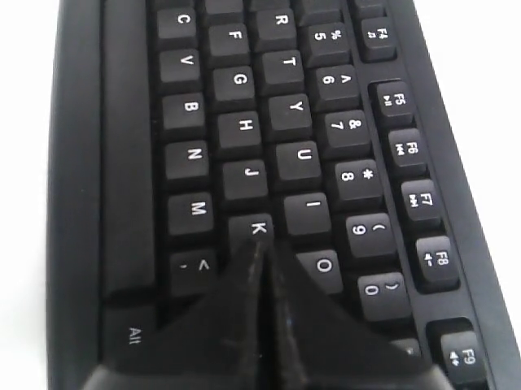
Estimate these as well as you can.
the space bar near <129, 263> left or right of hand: left
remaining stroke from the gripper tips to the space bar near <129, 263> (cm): 0.8
